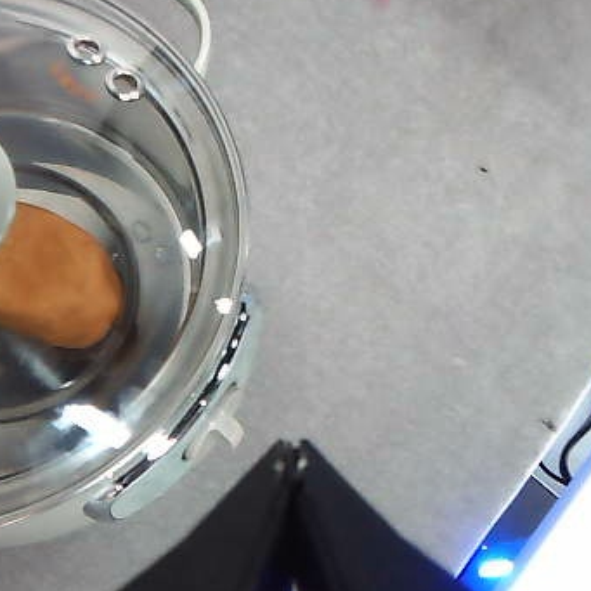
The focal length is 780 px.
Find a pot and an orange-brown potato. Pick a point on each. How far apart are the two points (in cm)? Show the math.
Pot: at (179, 453), depth ≈ 33.4 cm
Orange-brown potato: at (45, 281), depth ≈ 34.7 cm
Gap across the image ≈ 9.5 cm
Depth gap = 34.7 − 33.4 = 1.3 cm
Straight-line distance = √(gap across the image² + depth gap²) = √(9.5² + 1.3²) = 9.6 cm
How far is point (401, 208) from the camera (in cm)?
49.3
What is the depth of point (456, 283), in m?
0.48
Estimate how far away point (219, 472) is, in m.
0.44
